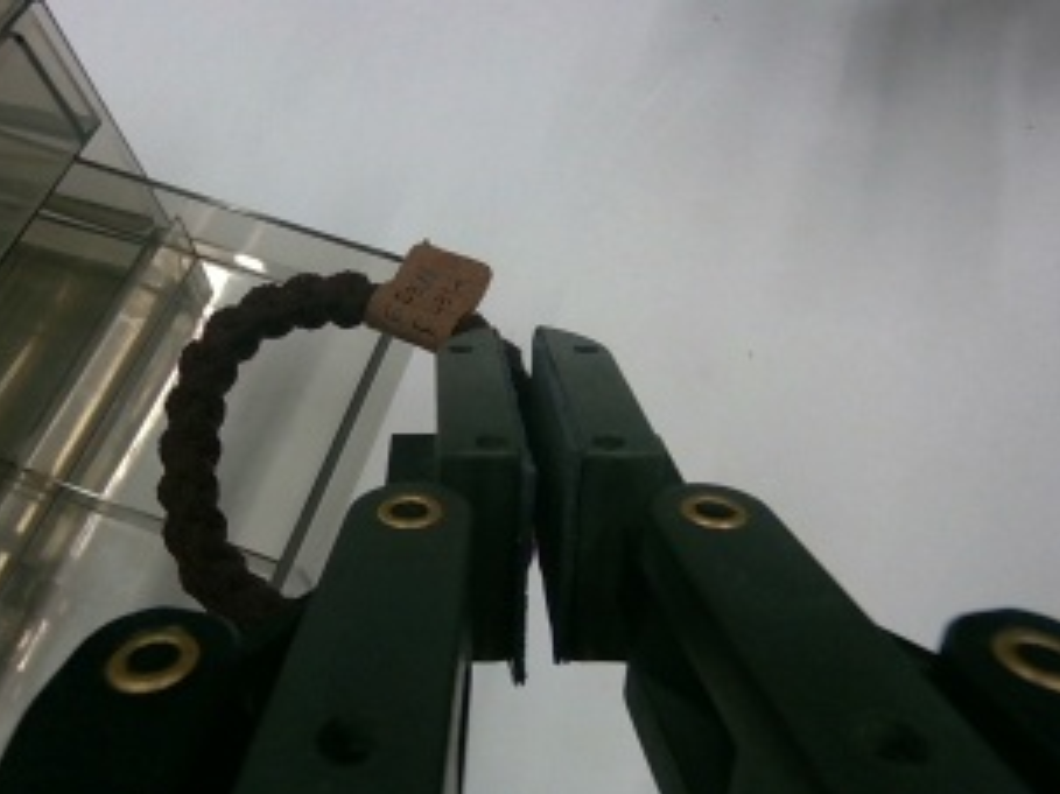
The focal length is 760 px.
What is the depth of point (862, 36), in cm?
28.0
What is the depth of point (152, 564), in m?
0.206
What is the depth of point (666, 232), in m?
0.245
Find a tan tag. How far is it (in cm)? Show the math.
Position in the image: (428, 292)
Edge pixels: (406, 340), (450, 252)
Apparent span = √((450 - 406)² + (340 - 252)²) = 98 px
Physical span ≈ 1.4 cm
Depth = focal length · physical span / apparent span = 760 · 1.4 / 98 = 10.9 cm
